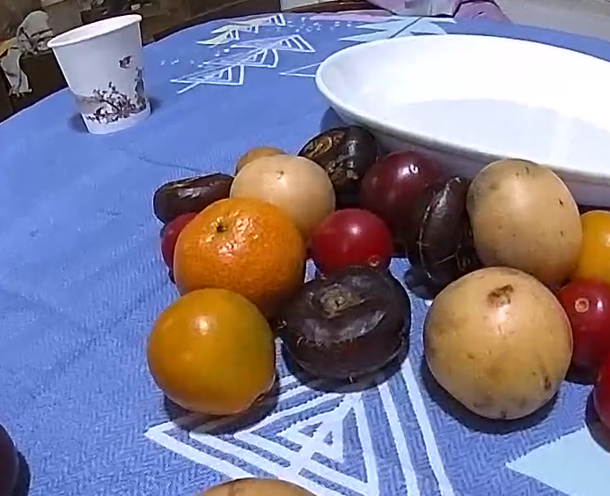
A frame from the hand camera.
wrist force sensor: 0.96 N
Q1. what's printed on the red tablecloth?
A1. The tablecloth is blue, with white triangular line patterns.

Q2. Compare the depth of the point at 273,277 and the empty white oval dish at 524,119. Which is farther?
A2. The empty white oval dish at 524,119 is the farther one.

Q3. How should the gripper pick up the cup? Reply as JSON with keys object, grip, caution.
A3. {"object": "cup", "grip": "light pinch on opposite sides of the wall", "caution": "keep it upright and use low force so the thin wall doesn't crush"}

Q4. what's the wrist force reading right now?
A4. The wrist force sensor reads 0.96 N.

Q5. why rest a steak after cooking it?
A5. Resting lets the juices settle back into the meat, so less runs out when you cut it.

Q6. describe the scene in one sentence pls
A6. Assorted round produce in orange, tan, red and dark brown sits on a blue tablecloth with white patterns, next to a white dish and a patterned cup.

